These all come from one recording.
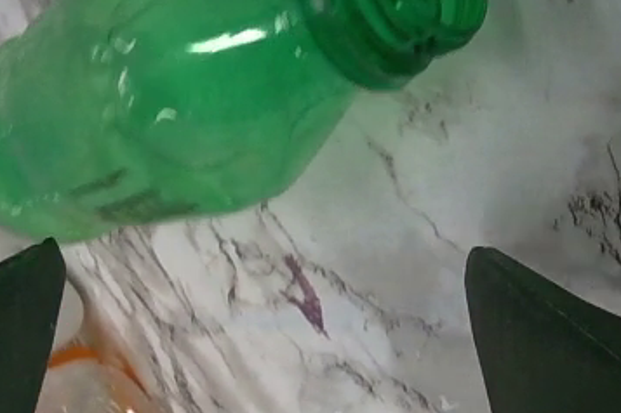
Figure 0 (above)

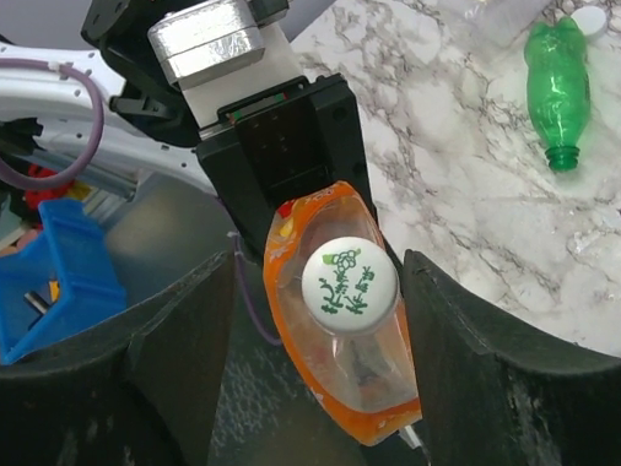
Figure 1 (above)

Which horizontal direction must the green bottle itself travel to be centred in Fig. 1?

left

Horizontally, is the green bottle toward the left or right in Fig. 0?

left

